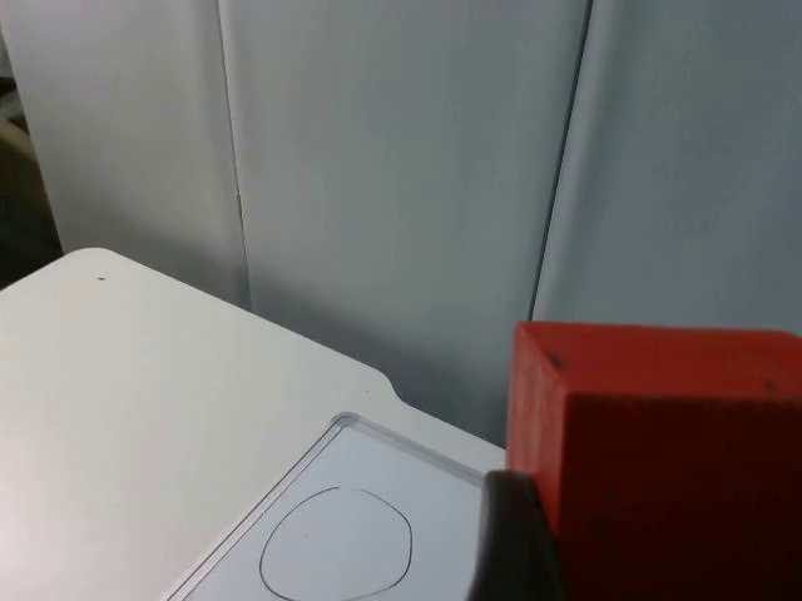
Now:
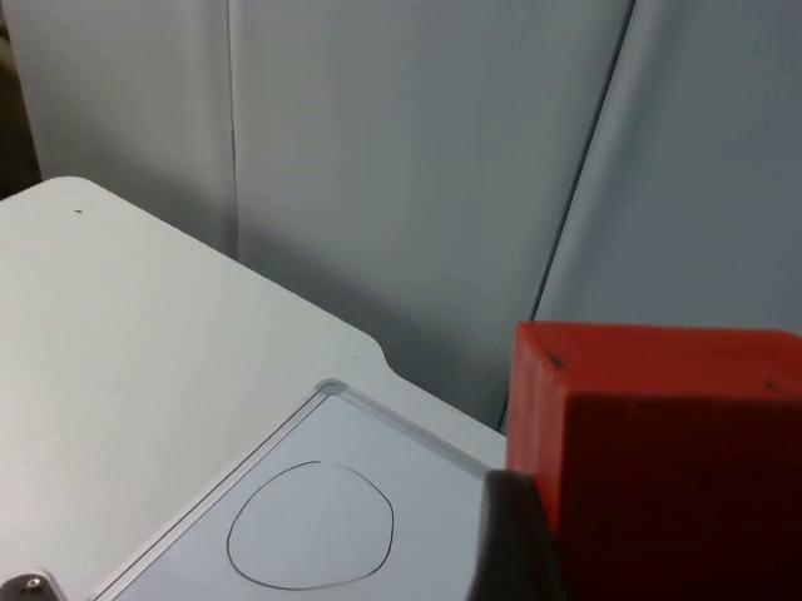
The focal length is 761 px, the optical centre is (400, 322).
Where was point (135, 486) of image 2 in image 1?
[172, 522]
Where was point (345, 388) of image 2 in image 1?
[358, 420]
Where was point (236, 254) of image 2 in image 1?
[248, 306]
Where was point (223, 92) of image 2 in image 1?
[227, 159]
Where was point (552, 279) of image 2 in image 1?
[539, 302]
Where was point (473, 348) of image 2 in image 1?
[474, 373]
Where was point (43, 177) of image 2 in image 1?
[64, 252]
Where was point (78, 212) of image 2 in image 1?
[99, 279]
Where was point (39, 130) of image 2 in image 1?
[59, 208]
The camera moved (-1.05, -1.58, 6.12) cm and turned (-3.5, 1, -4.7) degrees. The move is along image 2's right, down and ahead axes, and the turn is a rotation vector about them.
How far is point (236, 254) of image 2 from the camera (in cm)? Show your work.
Same point in image 1: (248, 306)
Lens distortion: small
Corrected for the turn = (248, 306) rotated by (3.5, -1, 4.7) degrees = (237, 246)
Shift in y = 246 - 254 = -8 px, too small to triangulate
Estimated depth ~ 98.2 cm
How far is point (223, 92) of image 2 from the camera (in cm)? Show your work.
Same point in image 1: (227, 159)
Lens distortion: small
Corrected for the turn = (227, 159) rotated by (3.5, -1, 4.7) degrees = (226, 94)
Shift in x = 226 - 223 = 3 px, too small to triangulate
Estimated depth ~ 82.8 cm
